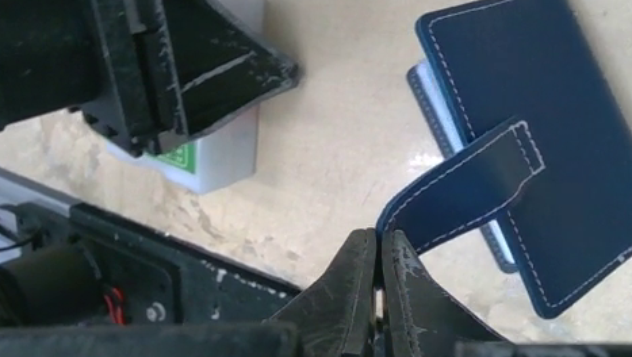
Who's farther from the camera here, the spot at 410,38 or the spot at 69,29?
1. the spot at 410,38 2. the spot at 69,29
1
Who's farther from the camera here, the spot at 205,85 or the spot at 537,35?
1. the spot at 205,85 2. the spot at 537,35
1
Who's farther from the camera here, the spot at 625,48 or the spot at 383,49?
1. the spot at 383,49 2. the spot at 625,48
1
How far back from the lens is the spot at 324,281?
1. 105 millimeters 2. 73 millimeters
1
